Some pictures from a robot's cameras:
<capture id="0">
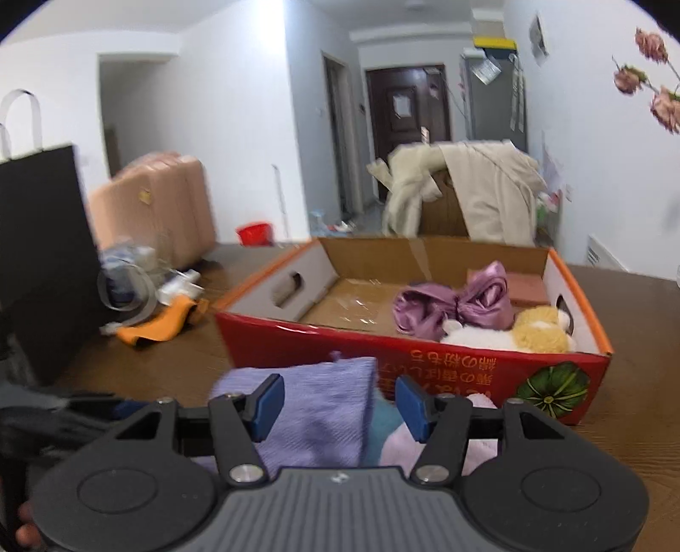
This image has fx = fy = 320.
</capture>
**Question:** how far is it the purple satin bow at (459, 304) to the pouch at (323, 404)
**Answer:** 17.4 centimetres

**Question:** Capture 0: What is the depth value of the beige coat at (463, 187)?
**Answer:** 90.8 centimetres

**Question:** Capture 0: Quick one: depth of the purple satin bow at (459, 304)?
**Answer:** 28.8 centimetres

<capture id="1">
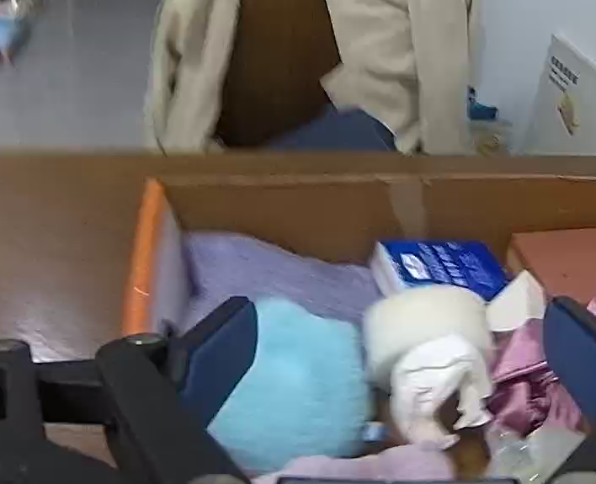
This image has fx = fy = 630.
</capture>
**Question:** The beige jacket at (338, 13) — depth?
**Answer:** 91.7 centimetres

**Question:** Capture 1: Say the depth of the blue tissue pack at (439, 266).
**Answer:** 35.4 centimetres

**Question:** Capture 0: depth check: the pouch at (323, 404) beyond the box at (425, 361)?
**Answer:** No

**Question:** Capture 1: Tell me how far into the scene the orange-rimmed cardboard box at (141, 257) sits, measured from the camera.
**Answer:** 28.7 centimetres

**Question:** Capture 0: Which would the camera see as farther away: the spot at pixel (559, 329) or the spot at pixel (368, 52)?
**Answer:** The spot at pixel (368, 52)

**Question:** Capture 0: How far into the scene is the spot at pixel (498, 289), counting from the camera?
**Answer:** 25.9 centimetres

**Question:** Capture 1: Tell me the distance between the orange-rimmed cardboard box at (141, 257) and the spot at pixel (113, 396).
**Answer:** 20.4 centimetres

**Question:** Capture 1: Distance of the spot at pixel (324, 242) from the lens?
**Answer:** 37.4 centimetres

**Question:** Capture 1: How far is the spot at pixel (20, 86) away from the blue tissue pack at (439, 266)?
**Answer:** 228.3 centimetres

